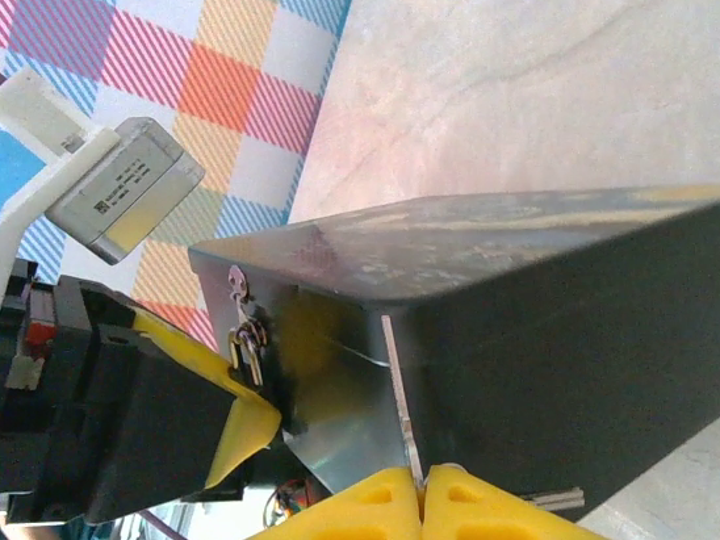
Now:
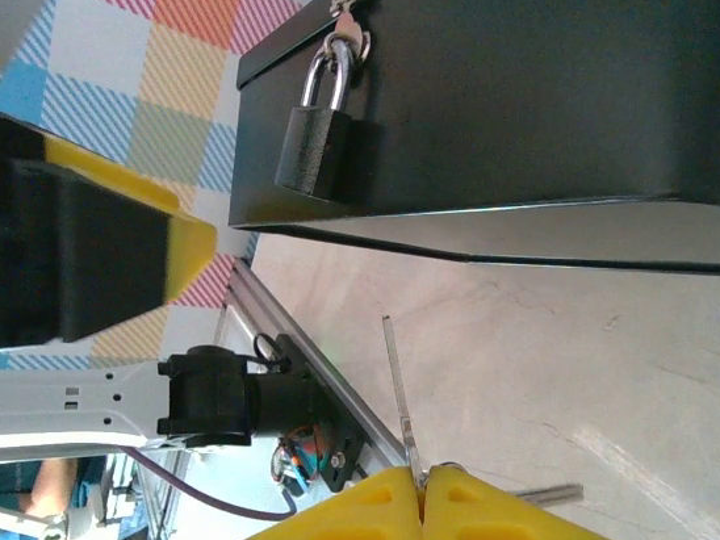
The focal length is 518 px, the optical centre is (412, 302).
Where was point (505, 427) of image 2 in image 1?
hidden
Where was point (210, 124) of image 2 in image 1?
[225, 196]
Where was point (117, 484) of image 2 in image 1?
[125, 539]
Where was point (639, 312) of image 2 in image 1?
hidden
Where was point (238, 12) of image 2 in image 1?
[253, 101]
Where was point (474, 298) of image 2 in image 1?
hidden
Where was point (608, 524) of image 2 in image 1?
out of view
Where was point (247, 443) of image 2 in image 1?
[239, 498]
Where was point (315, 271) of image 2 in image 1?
hidden
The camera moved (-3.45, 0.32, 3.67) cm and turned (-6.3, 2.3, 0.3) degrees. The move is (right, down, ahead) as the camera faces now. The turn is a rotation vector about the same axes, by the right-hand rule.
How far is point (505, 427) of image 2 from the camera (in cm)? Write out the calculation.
Match in image 1: hidden, so can't triangulate
Depth by eye ~ 33.1 cm
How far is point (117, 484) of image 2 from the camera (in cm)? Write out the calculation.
Match in image 1: (125, 539)
Lens distortion: small
Corrected for the turn = (125, 539) rotated by (6.3, -2.3, -0.3) degrees = (111, 479)
Parallax in x = 111 - 117 = -6 px, too small to triangulate
Depth by eye ~ 117.3 cm
